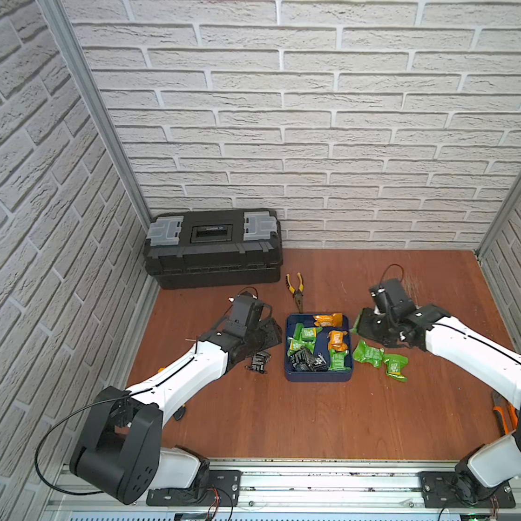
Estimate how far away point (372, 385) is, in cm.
91.7
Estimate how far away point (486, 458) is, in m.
0.602
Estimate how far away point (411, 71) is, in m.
0.812
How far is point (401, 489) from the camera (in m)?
0.772
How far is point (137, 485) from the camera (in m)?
0.435
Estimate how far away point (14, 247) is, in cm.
63.2
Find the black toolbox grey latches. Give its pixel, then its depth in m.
(183, 248), 0.988 m
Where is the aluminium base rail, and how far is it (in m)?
(317, 509), 0.760 m
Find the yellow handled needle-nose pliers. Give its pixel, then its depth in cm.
(298, 294), 110.3 cm
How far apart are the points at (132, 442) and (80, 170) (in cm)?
70.4
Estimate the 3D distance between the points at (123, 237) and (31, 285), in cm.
38.5
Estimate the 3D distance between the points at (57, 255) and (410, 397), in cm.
92.0
